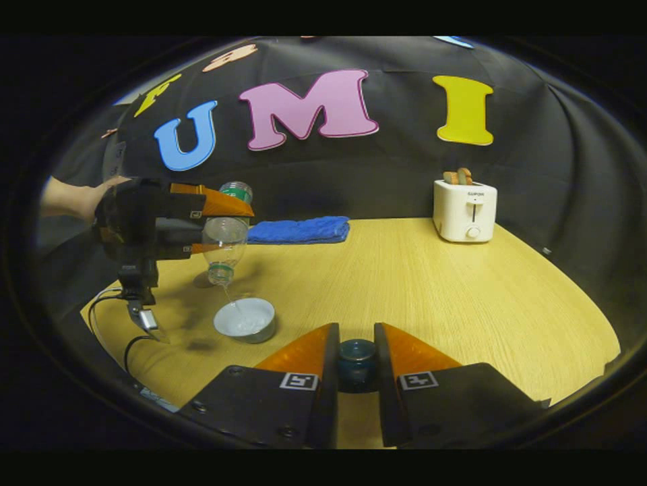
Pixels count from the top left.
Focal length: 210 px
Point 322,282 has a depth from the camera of 13.5 inches.
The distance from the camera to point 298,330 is 9.4 inches.
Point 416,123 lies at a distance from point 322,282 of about 19.7 inches.
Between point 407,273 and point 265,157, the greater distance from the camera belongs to point 265,157.
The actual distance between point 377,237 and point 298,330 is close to 13.0 inches.
